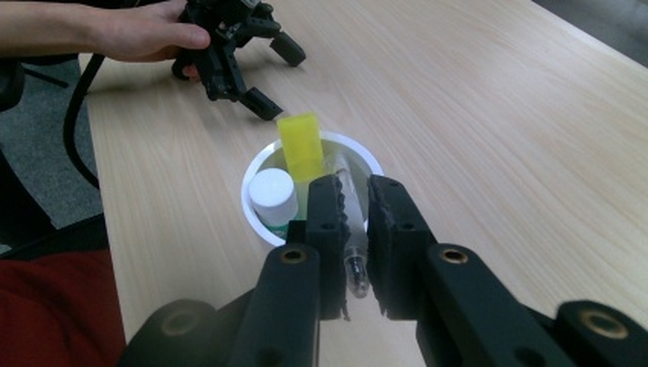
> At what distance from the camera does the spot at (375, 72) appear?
40.0 cm
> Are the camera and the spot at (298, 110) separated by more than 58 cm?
no
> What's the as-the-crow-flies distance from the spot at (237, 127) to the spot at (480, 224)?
25.5 cm
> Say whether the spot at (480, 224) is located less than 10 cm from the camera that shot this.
no
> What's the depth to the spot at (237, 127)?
35.4 cm
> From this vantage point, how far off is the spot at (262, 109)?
33.6 cm
